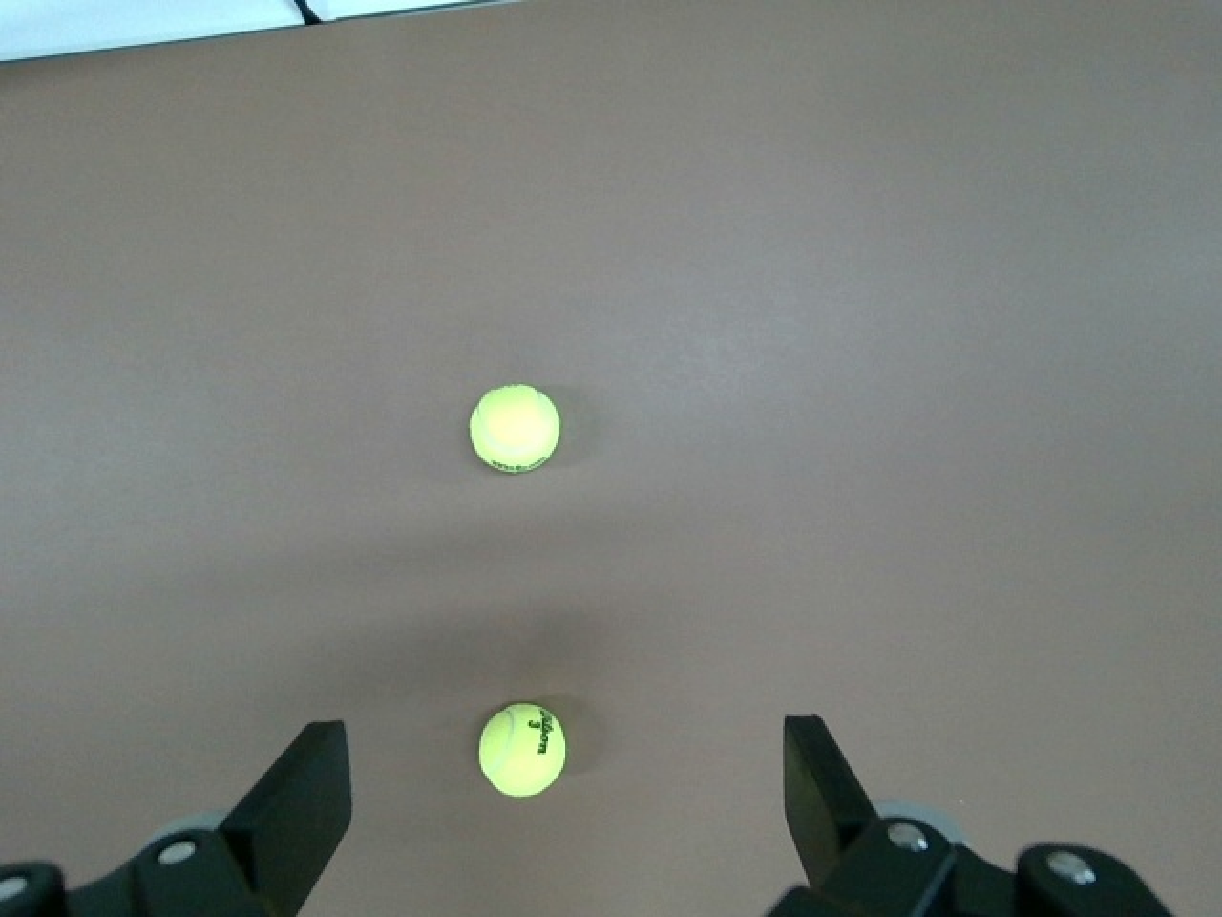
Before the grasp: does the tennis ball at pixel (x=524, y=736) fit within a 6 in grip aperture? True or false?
true
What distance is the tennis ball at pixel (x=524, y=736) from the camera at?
About 0.557 m from the camera.
